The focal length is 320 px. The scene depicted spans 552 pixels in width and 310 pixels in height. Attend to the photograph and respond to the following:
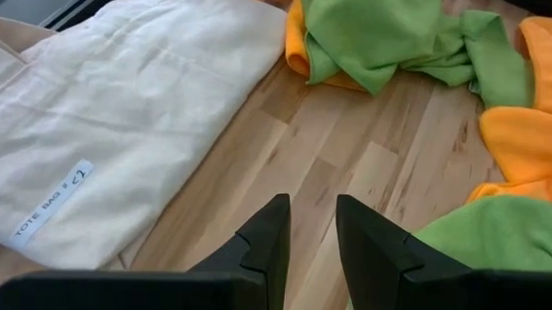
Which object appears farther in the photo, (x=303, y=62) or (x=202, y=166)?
(x=303, y=62)

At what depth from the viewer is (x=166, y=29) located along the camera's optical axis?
343 mm

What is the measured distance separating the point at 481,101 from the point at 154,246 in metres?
0.413

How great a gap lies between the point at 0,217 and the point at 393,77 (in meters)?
0.414

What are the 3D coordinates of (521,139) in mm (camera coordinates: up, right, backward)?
(17, 275, -340)

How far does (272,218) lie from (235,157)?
0.254 m

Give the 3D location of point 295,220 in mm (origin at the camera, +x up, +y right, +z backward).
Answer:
(-65, 20, -310)

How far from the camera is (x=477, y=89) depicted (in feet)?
1.278

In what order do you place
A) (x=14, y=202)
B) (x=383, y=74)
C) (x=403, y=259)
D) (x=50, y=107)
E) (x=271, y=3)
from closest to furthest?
(x=403, y=259), (x=14, y=202), (x=50, y=107), (x=383, y=74), (x=271, y=3)

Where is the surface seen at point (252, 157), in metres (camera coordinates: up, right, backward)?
(-0.003, -0.025, -0.335)

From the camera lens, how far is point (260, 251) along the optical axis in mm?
66

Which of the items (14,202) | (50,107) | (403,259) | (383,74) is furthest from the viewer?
(383,74)

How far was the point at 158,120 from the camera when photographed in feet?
0.991

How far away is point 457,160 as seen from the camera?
0.352m

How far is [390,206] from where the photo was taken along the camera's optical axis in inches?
12.73

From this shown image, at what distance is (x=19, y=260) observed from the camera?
0.277 meters

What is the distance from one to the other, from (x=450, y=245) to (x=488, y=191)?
87mm

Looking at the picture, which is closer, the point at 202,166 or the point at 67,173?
the point at 67,173

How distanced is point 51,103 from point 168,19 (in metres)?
0.150

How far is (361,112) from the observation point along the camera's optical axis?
0.369m

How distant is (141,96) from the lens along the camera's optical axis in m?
0.306

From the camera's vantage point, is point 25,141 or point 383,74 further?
point 383,74

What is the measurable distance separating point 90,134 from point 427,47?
362mm
